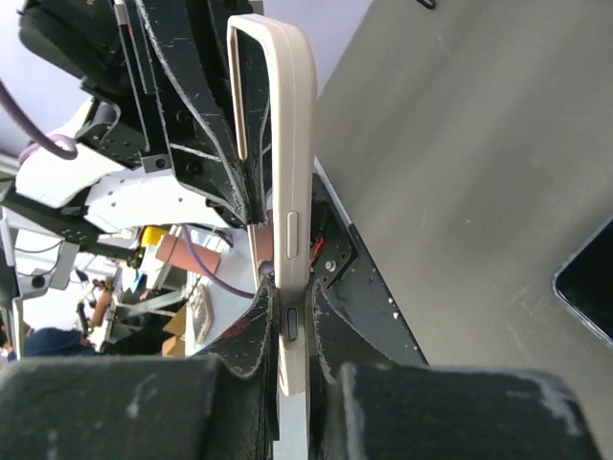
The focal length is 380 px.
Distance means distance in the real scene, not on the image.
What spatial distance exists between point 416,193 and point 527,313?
6.45 inches

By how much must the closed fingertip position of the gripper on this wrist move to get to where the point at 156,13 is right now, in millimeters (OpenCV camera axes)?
(-68, -125, 28)

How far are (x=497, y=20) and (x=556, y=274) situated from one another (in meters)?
0.255

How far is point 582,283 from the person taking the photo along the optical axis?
21.9 cm

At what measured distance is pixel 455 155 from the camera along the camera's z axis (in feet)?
1.136

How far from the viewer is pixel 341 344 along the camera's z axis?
3.27 inches

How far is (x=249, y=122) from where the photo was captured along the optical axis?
0.587ft

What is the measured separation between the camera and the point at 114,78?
10.93 inches

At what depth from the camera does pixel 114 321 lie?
279.1cm

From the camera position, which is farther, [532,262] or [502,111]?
[502,111]

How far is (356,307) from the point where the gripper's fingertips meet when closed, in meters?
0.266

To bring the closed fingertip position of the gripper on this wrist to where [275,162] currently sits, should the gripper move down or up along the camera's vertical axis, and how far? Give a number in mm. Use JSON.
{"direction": "up", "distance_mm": 41}

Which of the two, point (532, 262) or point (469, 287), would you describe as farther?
point (469, 287)

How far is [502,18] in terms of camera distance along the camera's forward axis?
344 millimetres

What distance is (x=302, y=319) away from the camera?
0.100 metres

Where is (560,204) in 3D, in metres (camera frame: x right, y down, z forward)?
(0.172, -0.019, 0.251)

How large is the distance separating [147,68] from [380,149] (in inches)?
12.24

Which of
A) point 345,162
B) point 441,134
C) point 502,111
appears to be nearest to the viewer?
point 502,111

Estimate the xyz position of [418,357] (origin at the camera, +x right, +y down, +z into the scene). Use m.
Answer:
(0.096, 0.107, 0.322)

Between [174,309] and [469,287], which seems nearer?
[469,287]

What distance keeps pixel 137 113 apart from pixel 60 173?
17.0cm

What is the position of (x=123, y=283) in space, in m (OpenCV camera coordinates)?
(-1.376, 0.375, 2.802)

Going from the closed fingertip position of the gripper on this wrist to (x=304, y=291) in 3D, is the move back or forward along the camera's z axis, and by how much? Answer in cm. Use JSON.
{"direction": "back", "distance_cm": 2.3}

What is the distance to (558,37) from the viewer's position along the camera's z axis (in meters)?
0.289

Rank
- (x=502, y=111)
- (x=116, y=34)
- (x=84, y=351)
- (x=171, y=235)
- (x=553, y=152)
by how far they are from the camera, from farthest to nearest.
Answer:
(x=84, y=351), (x=171, y=235), (x=502, y=111), (x=553, y=152), (x=116, y=34)

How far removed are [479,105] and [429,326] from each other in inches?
7.97

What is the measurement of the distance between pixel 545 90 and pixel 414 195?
14.0 cm
